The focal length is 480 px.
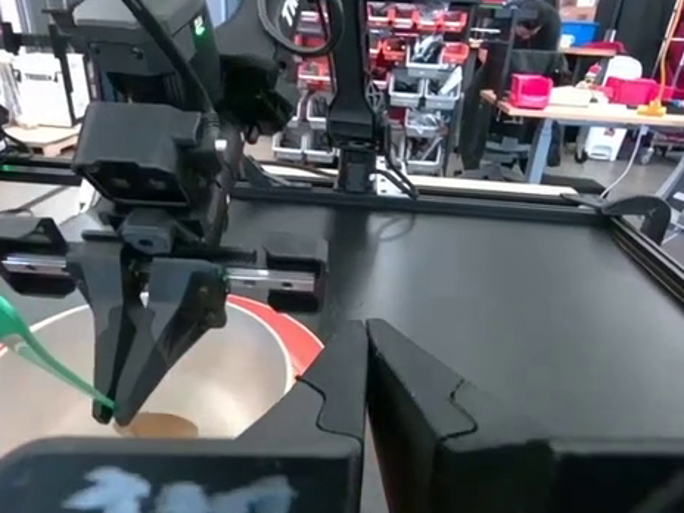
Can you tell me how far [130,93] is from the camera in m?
0.239

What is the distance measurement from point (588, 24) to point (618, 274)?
12.951 ft

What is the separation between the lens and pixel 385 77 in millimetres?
2165

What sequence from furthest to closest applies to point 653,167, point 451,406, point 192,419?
point 653,167
point 192,419
point 451,406

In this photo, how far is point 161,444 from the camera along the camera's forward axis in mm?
34

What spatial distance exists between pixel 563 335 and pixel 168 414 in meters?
0.354

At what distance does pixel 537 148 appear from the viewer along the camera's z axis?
2550 millimetres

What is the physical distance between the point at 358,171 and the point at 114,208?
49.4cm

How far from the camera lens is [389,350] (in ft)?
0.286

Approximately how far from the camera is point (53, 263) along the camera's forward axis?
25.3 centimetres

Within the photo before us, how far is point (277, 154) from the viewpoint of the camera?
232.2 centimetres

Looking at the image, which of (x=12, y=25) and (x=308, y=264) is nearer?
(x=308, y=264)

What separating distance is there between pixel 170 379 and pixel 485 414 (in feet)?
1.011

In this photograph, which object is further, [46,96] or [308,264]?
[46,96]

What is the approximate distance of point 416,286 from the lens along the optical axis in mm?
514

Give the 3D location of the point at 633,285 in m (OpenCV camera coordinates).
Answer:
(0.328, 0.032, 0.556)

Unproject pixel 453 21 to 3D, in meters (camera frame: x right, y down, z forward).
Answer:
(0.477, -1.013, 2.083)

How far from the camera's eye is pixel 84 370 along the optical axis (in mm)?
297

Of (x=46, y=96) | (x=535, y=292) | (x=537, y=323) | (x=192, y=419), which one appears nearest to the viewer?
(x=192, y=419)

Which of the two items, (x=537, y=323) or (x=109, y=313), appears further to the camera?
(x=537, y=323)

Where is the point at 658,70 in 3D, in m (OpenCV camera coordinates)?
(2.447, -1.447, 3.825)

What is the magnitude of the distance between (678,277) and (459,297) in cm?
25.4

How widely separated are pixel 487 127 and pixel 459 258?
2289mm
